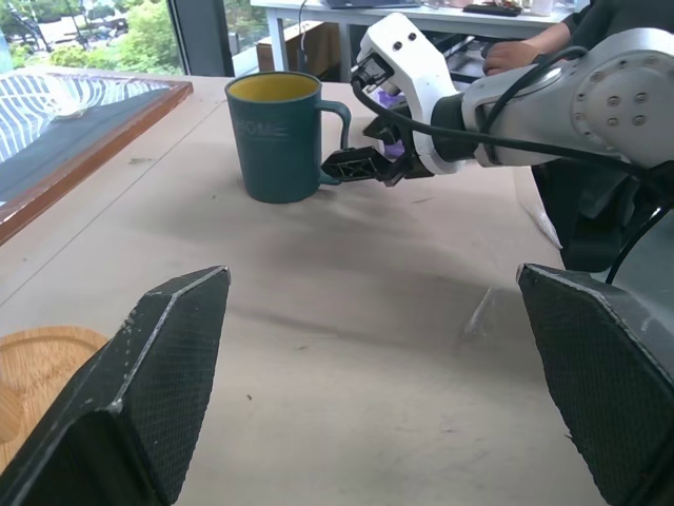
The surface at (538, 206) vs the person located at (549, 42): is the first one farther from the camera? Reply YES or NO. NO.
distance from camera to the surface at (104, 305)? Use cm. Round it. Around 27 centimetres.
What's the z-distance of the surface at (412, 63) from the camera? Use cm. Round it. Around 27 centimetres.
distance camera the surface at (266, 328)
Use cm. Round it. Around 25 centimetres.
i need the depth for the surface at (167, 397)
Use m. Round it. Around 0.07 metres.
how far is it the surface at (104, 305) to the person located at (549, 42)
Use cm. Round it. Around 96 centimetres.
